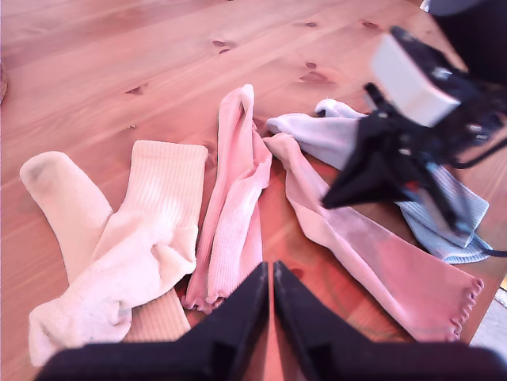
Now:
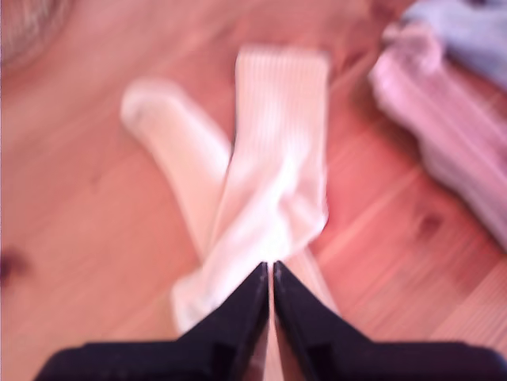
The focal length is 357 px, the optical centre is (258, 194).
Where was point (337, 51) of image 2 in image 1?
[216, 147]
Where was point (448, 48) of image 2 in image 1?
[301, 144]
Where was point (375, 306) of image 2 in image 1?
hidden
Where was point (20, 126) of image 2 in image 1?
out of view
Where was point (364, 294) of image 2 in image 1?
hidden
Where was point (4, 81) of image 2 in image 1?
out of view
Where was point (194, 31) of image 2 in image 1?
[100, 133]
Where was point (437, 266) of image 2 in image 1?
hidden
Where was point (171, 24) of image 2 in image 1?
[81, 128]
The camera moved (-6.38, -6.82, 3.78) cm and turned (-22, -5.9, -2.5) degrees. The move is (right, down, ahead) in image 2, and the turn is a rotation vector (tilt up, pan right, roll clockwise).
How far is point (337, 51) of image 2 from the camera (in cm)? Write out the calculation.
In image 1: (216, 147)
Lens distortion: small
With the camera's turn undone = (216, 147) rotated by (22, 5.9, 2.5) degrees = (256, -8)
Parallax in x = 256 - 337 = -81 px
Pixels from centre = 256 - 258 = -2 px
Depth = (focal length * move right - pixels from centre * move ahead) / parallax = (357 * (-6.38) - (-2) * 3.78) / (-81) = (-2277.66 - (-7.56)) / (-81) = -2270.1 / (-81) = 28.0 cm
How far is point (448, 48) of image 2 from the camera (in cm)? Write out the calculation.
In image 1: (301, 144)
Lens distortion: small
With the camera's turn undone = (301, 144) rotated by (22, 5.9, 2.5) degrees = (354, -11)
Parallax in x = 354 - 448 = -94 px
Pixels from centre = 354 - 258 = 96 px
Depth = (focal length * move right - pixels from centre * move ahead) / parallax = (357 * (-6.38) - 96 * 3.78) / (-94) = (-2277.66 - 362.88) / (-94) = -2640.54 / (-94) = 28.1 cm
